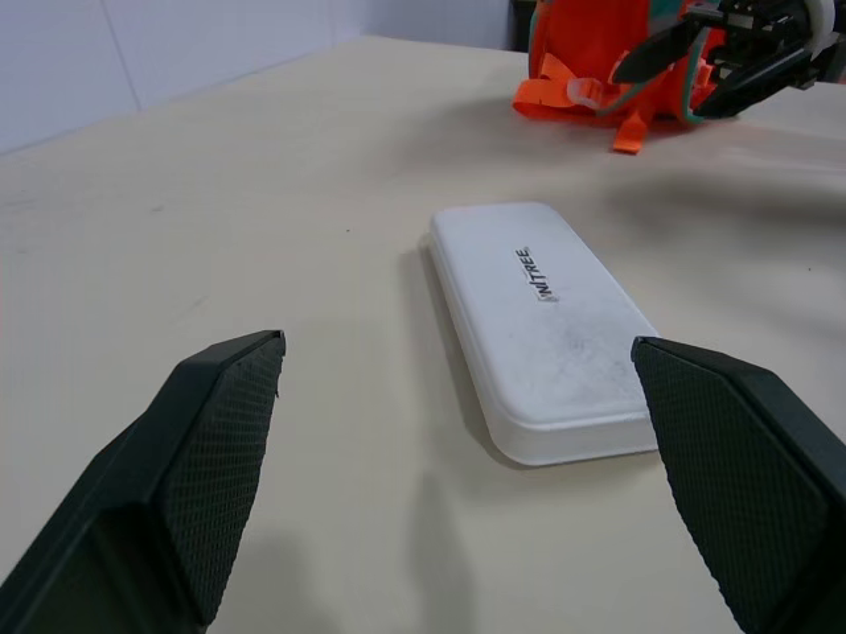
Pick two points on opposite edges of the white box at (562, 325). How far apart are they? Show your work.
Real span ≈ 8.2 cm
Opposite edges: (466, 358), (634, 302)
Span in the image = √((634 - 466)² + (358 - 302)²) = 177 px
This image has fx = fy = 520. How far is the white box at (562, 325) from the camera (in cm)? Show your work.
Distance from the camera = focal length × real span / span in the image = 520 × 8.2 / 177 = 24.1 cm
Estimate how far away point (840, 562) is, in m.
0.06
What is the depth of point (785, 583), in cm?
6.2
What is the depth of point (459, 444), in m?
0.22
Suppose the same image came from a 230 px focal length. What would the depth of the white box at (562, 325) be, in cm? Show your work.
Distance from the camera = focal length × real span / span in the image = 230 × 8.2 / 177 = 10.7 cm
